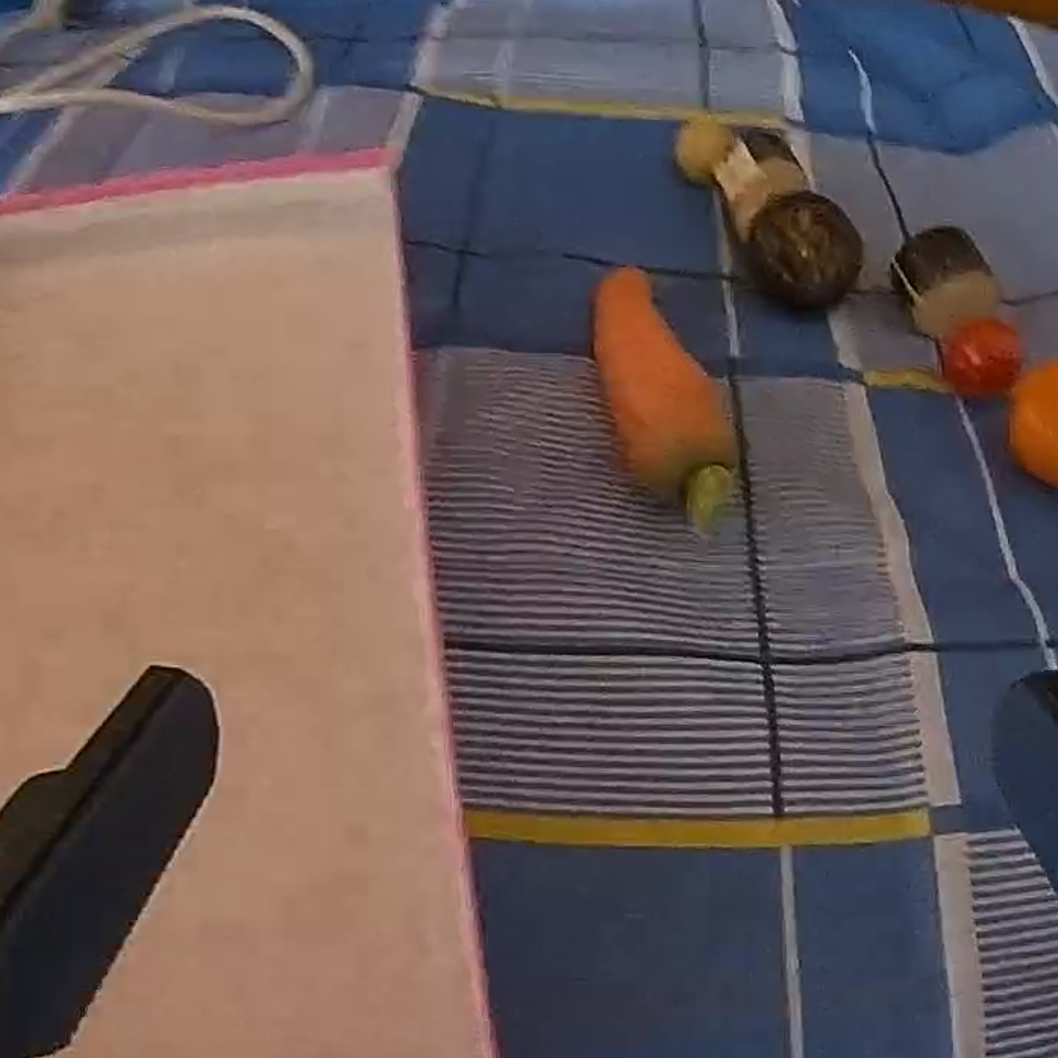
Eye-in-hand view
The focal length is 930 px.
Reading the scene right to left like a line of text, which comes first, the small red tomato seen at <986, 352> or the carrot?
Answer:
the small red tomato
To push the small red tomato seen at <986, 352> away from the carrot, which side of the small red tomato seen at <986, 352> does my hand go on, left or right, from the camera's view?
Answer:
left
